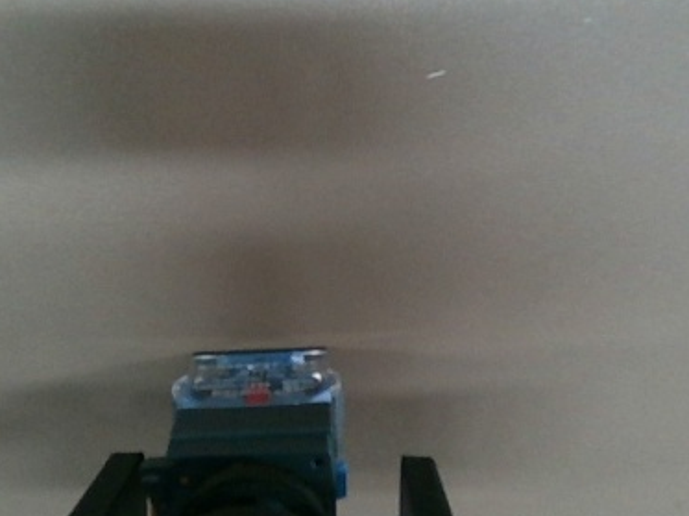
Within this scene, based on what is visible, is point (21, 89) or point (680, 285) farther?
point (680, 285)

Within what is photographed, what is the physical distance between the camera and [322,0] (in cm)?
14.6

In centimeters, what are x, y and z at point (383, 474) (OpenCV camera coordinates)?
(1.0, 5.6, 18.6)

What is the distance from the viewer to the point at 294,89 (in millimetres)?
152

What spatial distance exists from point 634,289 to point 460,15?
0.077 m

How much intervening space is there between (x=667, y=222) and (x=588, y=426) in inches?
2.18

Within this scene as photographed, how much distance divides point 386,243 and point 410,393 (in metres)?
0.040

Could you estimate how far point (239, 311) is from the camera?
0.553 ft

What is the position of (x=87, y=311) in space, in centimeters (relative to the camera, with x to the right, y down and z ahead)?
(-6.0, 1.2, 16.6)

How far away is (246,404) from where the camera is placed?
150 mm

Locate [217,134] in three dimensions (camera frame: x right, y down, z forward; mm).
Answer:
(-28, -27, 154)

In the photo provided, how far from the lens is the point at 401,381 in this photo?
6.99 inches

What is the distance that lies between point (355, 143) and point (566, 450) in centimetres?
9.8

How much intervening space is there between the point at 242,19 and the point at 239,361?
77 millimetres

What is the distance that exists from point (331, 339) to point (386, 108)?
56mm

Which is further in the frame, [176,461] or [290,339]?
[290,339]

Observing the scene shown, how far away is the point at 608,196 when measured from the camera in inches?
6.49

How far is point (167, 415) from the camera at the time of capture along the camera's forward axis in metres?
0.176

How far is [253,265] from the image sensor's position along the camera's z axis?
0.541ft

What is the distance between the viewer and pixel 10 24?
144 millimetres

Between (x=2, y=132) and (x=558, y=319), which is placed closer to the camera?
(x=2, y=132)
